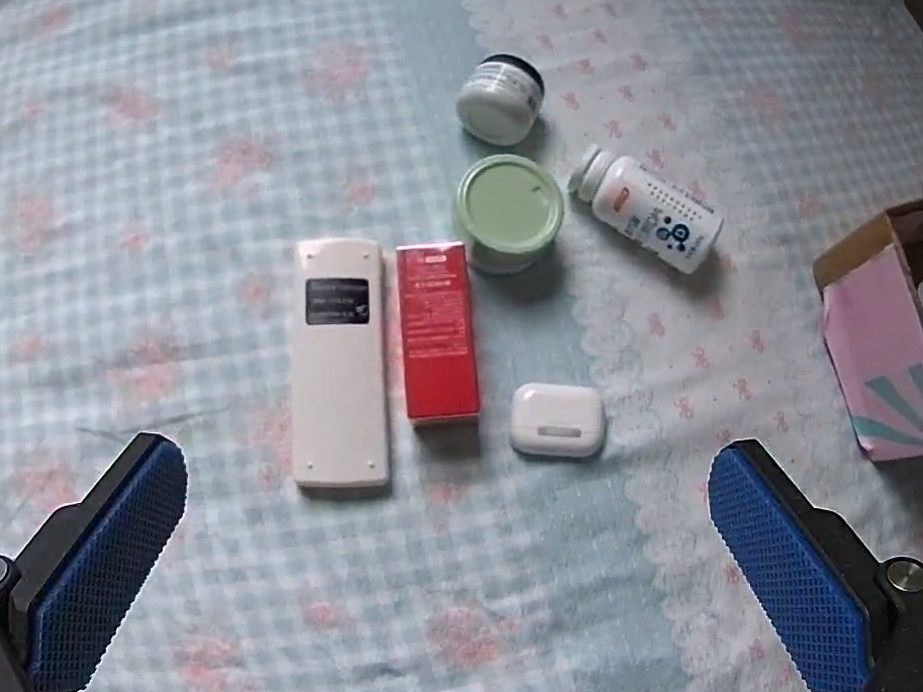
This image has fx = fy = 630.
> Looking at the picture, is the small white jar at pixel x=498, y=97 down or up from the red box at pixel x=441, y=331? Just say which.
up
> Imagine someone sliding the white remote over to the green-lidded jar at pixel x=509, y=210. Right or left, in the image?
right
> For grasp planning: is the width of the red box at pixel x=441, y=331 more than 20 millimetres? Write 1 for yes and 0 for no.
1
> Hey, quick question: would the white pill bottle be narrow enough for the gripper if the fingers open to 60 millimetres? Write 1 for yes and 0 for no.
1
> With the gripper camera view in mind, would the white earbud case at pixel x=557, y=420 be narrower than 30 millimetres? Write 1 for yes and 0 for no.
0
